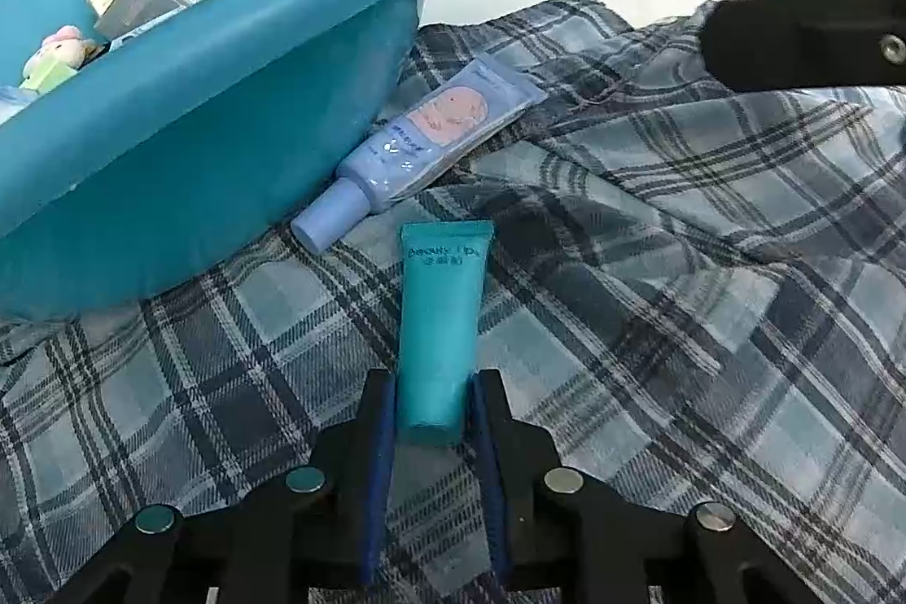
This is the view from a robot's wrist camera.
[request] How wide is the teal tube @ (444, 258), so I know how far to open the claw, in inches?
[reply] ~0.8 in.
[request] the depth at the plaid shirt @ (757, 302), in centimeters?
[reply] ~12.0 cm.
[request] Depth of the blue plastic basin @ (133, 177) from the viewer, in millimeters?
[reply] ~91 mm.
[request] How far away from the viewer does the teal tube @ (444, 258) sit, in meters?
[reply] ~0.138 m.
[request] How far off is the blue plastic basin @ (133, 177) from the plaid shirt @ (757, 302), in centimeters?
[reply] ~16.0 cm.
